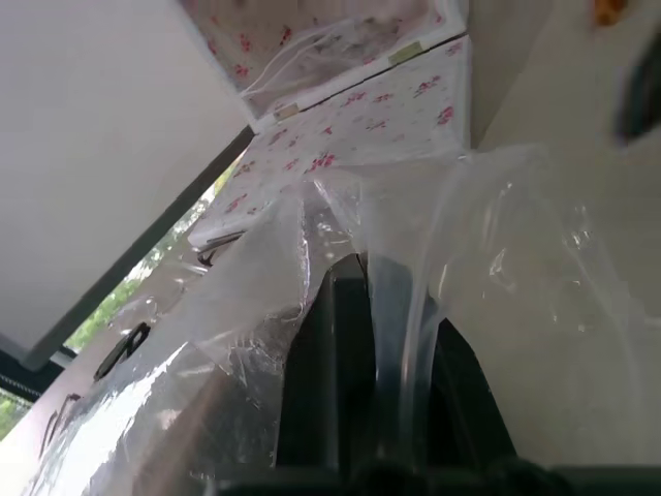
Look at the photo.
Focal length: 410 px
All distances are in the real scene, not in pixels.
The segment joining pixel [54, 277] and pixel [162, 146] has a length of 230 millimeters.
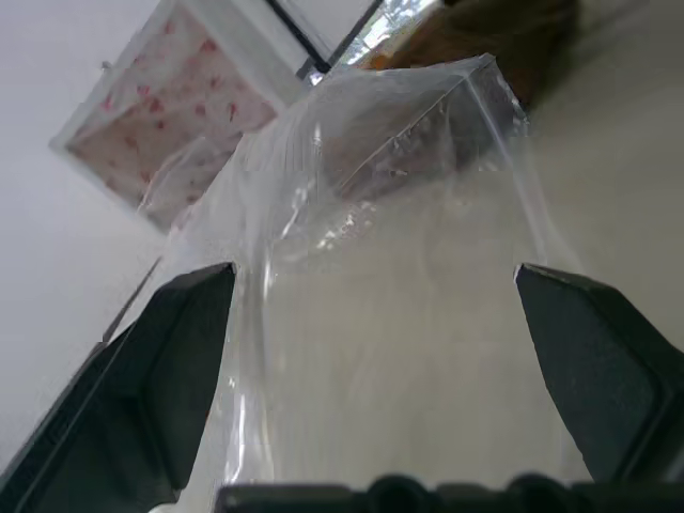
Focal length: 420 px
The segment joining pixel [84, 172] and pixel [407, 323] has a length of 562 millimeters.
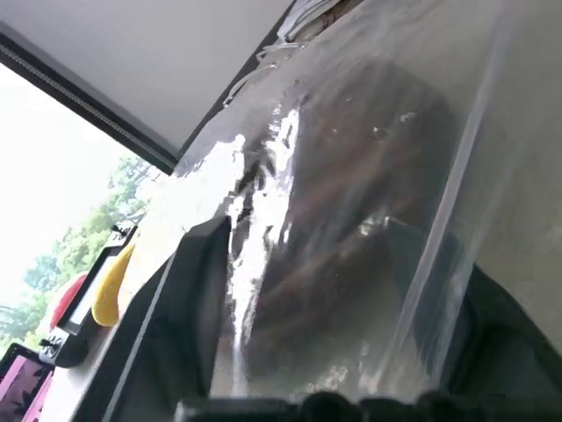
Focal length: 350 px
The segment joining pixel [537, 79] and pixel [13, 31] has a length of 720 millimeters.
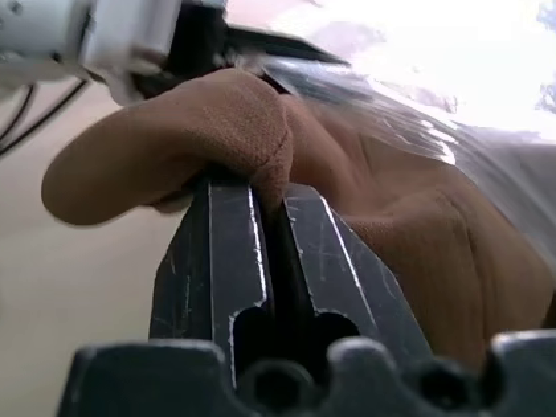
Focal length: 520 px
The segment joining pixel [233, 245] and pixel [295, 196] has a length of 19 millimeters.
